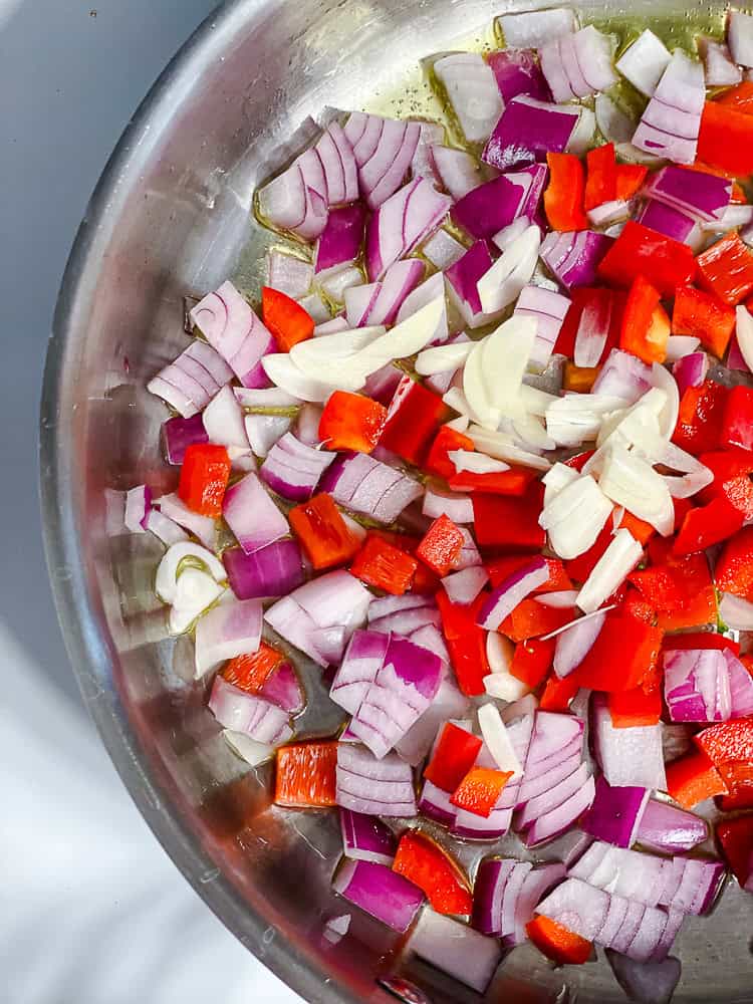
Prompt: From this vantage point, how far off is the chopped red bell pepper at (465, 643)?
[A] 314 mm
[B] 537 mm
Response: [A]

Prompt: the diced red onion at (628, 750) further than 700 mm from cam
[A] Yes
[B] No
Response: [B]

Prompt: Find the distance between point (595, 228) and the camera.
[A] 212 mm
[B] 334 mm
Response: [B]

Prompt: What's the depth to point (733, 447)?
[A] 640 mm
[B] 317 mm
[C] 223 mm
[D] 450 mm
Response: [B]

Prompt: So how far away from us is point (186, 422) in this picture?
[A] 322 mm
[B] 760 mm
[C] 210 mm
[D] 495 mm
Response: [A]

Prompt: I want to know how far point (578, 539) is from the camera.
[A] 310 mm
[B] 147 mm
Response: [A]

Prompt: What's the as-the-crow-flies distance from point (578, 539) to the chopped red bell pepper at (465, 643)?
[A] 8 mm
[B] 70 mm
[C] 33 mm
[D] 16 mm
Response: [C]

